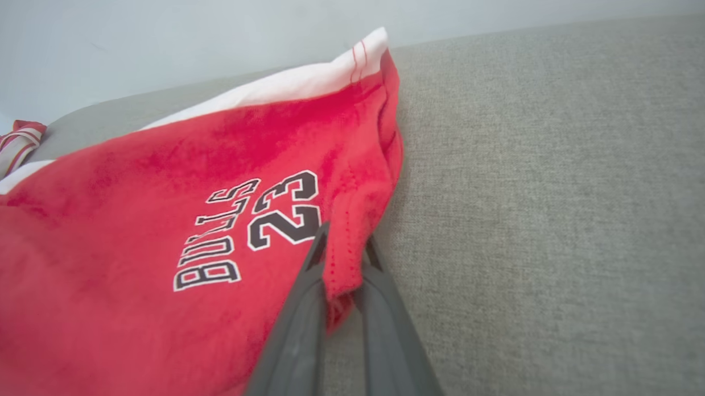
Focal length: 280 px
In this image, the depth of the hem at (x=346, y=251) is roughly 3in.
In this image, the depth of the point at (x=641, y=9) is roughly 10in.
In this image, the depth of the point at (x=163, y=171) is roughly 6in.
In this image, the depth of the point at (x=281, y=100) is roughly 5in.
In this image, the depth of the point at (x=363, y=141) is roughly 4in.
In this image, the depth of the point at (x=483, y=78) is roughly 6in.
